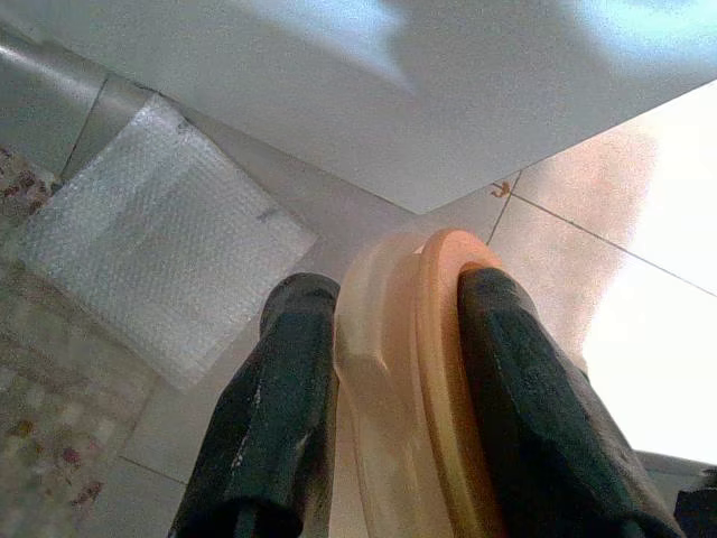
- Tell me if the orange lid-like disc located at (443, 369) is nearer to the camera than 5 cm.
- nope
- For the log: distance between the spot at pixel (66, 184) and the orange lid-like disc located at (443, 369)?
- ~71.8 cm
- ok so the spot at pixel (80, 380) and the spot at pixel (223, 34), which one is further away from the camera in this shot
- the spot at pixel (80, 380)
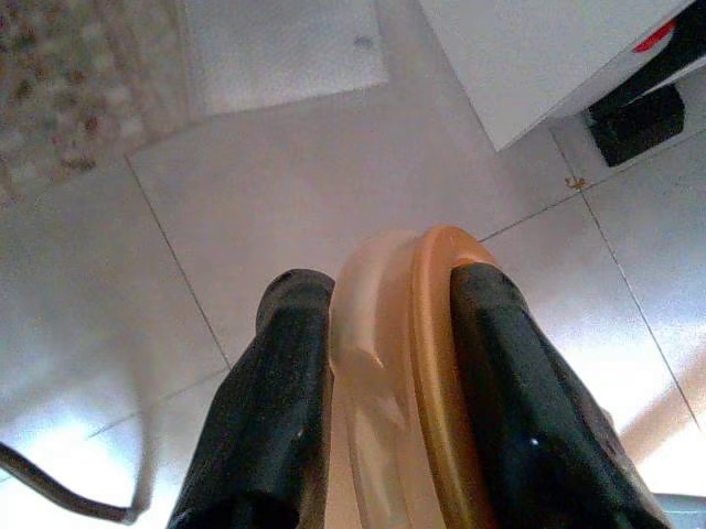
- Tell me if the spot at pixel (659, 450) is nearer to the camera than 40 cm.
- nope
- For the log: distance between the tiled floor located at (221, 209) and the orange lid located at (444, 375)?
- ~65.6 cm
- ok so the spot at pixel (581, 293) and the orange lid located at (444, 375), which one is further away from the camera in this shot
- the spot at pixel (581, 293)
